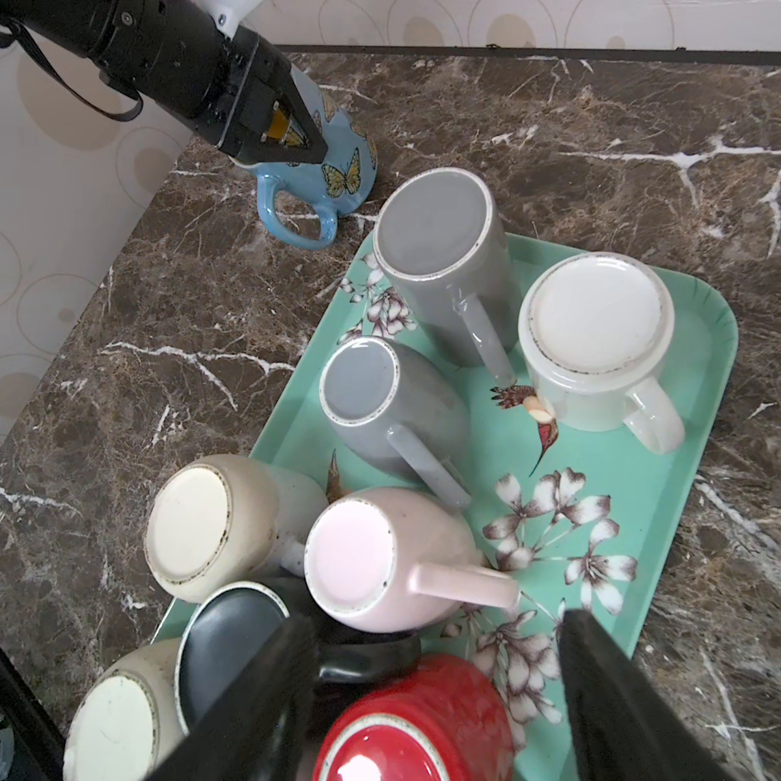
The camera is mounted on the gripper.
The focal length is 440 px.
Report the horizontal and vertical correction that brings the gripper in line with the red mug at pixel (431, 727). A rough figure will do.
left by 0 cm, down by 13 cm

which direction should the robot hand go, and how much, to face the blue butterfly mug at pixel (335, 185) straight on
A rough figure will do.
left by 9 cm, up by 6 cm

Side offset from my fingertips to the green flowered tray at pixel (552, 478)? A rough figure will do.
right by 8 cm

Would a 10 cm advance of the TCP along its approach vector fall short of the green flowered tray? Return a boolean.
true

Give the along-axis distance from the fingertip plane to the blue butterfly mug at pixel (335, 185). A rough figure will do.
about 37 cm

